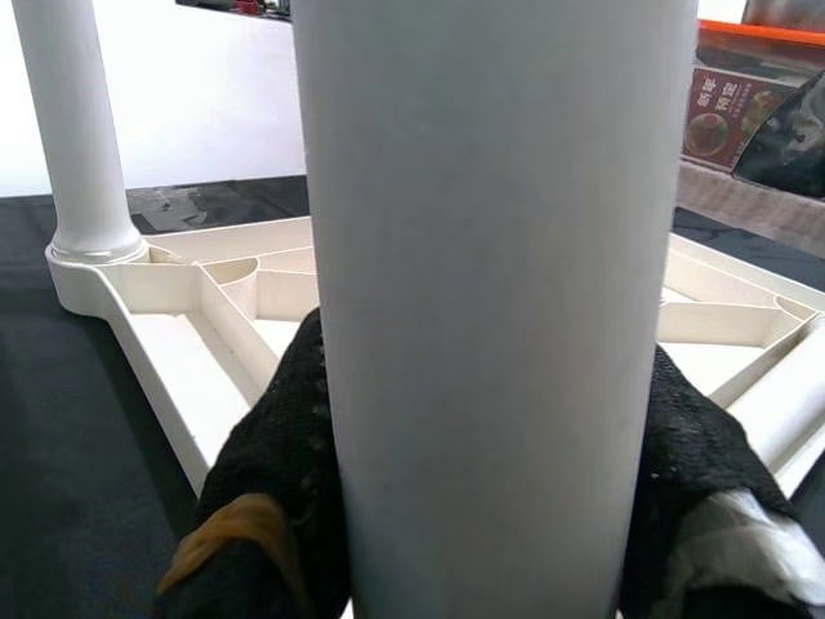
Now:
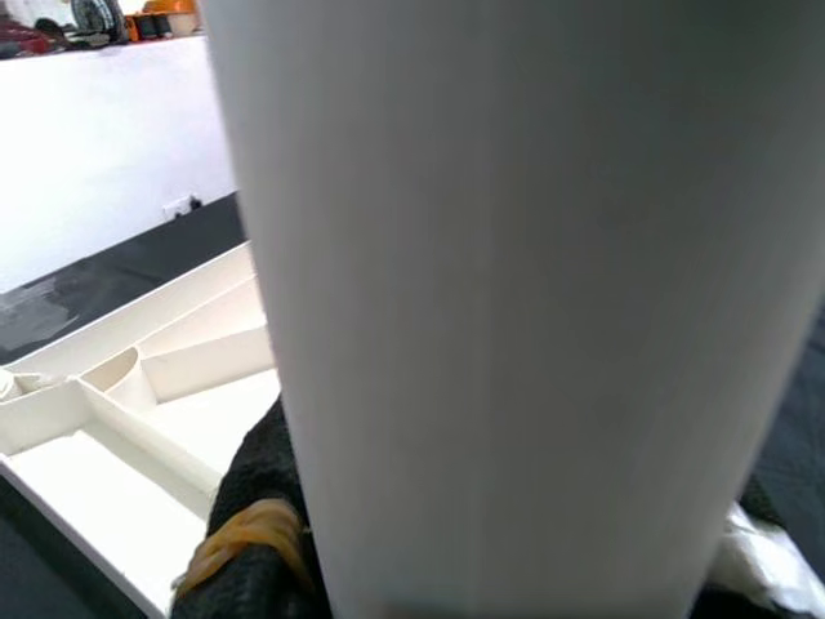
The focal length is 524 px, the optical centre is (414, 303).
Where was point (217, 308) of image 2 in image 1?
hidden
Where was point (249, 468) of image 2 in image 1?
on the gripper
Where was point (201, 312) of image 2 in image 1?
hidden
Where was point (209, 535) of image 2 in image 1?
on the gripper
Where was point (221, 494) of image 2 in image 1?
on the gripper
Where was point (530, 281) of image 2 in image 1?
out of view
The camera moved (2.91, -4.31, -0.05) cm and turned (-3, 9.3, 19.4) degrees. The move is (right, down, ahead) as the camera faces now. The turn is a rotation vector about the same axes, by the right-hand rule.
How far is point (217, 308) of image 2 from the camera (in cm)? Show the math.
Match in image 1: hidden, so can't triangulate
Estimated depth ≈ 33.1 cm
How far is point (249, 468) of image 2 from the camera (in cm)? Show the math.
Match in image 1: it moves with the camera, so can't triangulate
Estimated depth ≈ 6.6 cm
